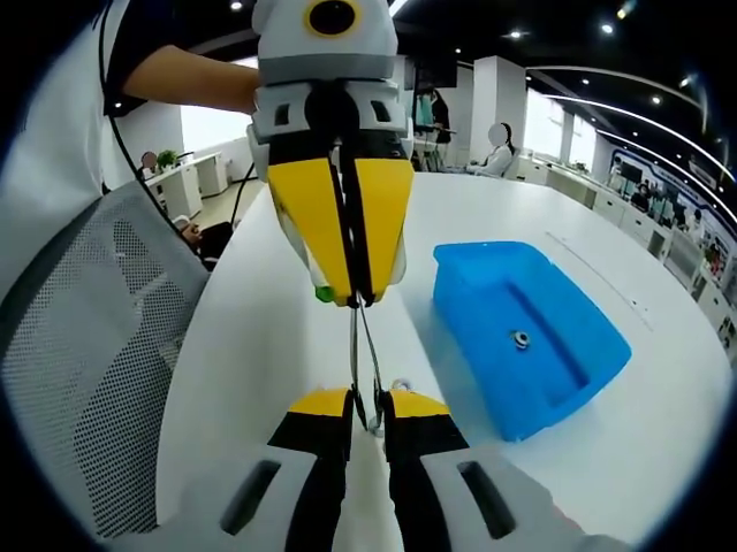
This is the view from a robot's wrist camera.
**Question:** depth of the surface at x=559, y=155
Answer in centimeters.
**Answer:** approx. 370.2 centimetres

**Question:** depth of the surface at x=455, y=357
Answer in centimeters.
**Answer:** approx. 17.5 centimetres

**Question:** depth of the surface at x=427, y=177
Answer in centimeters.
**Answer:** approx. 66.3 centimetres

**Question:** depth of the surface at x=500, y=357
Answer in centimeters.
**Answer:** approx. 12.7 centimetres

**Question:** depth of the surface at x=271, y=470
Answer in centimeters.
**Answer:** approx. 4.7 centimetres

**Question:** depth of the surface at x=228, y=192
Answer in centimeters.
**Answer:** approx. 331.8 centimetres

